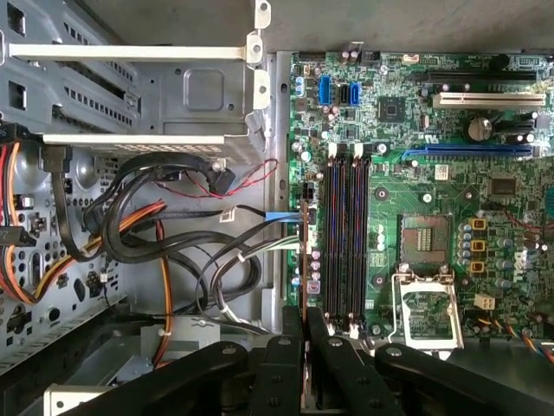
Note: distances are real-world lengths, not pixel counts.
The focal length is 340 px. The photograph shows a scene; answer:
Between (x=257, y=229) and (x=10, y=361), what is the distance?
15.9cm

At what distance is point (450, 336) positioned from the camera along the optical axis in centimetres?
28.7

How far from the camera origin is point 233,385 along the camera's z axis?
0.330 feet

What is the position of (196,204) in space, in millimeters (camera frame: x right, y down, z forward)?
(-72, -6, 304)

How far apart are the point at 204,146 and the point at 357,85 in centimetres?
15.6

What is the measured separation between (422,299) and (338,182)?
0.415 feet

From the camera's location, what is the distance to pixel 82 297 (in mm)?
247

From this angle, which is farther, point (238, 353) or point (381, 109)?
point (381, 109)

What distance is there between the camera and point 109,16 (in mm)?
231

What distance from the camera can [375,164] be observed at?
291mm

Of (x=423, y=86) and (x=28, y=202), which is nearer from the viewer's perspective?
(x=28, y=202)

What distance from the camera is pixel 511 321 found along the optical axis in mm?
293

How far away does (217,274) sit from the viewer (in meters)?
0.244

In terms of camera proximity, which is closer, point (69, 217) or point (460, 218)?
point (69, 217)

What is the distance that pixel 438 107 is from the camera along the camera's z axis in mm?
285

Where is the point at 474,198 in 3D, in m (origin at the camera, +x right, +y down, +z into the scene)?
(0.170, -0.011, 0.292)

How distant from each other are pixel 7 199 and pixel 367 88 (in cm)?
25.9

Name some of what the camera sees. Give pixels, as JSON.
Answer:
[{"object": "ram", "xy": [304, 259]}]
